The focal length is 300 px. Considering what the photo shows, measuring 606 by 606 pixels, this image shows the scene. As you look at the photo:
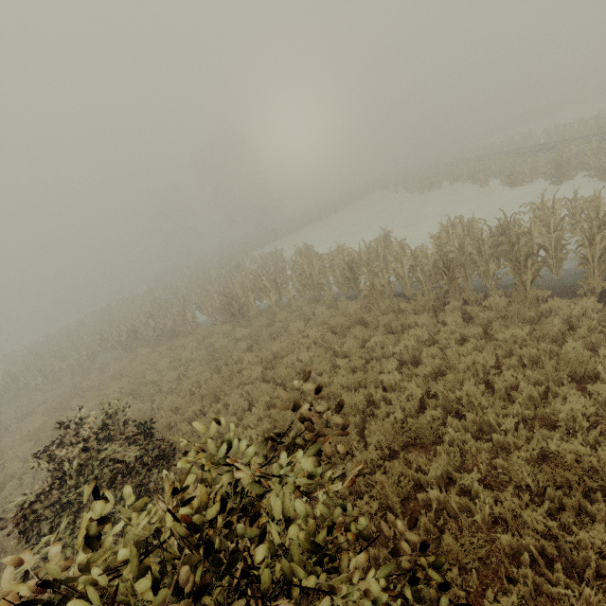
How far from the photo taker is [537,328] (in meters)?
6.42

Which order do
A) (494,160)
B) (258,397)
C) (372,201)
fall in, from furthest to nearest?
(372,201), (494,160), (258,397)

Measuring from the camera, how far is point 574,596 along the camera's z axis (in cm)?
326

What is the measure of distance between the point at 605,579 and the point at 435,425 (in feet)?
7.86

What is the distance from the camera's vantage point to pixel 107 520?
2.35 meters

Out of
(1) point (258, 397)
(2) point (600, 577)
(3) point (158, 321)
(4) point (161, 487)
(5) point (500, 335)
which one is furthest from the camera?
(3) point (158, 321)

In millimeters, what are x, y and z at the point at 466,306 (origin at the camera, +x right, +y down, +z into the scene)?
(4612, 94, 8555)

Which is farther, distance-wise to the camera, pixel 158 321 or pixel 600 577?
pixel 158 321

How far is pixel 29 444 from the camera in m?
11.7

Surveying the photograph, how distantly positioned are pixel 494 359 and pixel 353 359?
344cm

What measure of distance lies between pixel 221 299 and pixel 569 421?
51.9 ft

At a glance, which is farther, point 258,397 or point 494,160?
point 494,160

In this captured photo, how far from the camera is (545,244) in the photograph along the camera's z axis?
331 inches

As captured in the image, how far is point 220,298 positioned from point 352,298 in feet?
27.1

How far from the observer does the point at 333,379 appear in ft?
26.6

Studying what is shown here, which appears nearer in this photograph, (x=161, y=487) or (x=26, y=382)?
(x=161, y=487)

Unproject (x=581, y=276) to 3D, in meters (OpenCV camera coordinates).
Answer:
(6.93, -0.67, 7.53)

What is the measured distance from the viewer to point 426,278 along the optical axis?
32.9 feet

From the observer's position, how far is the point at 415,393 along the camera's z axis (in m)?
6.18

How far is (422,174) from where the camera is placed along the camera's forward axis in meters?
33.7
